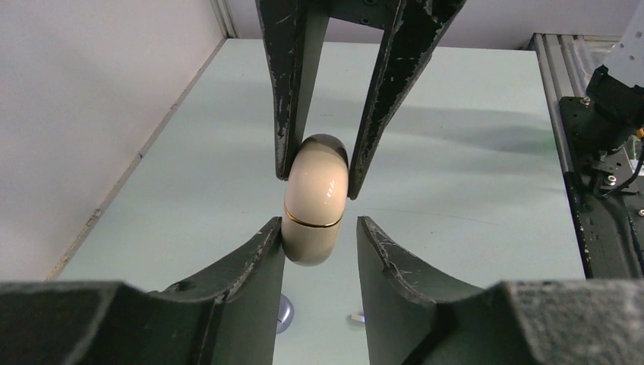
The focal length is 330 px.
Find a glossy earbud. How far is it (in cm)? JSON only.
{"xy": [318, 178], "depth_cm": 11.5}
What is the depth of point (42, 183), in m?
0.460
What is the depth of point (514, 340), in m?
0.032
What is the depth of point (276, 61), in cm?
10.9
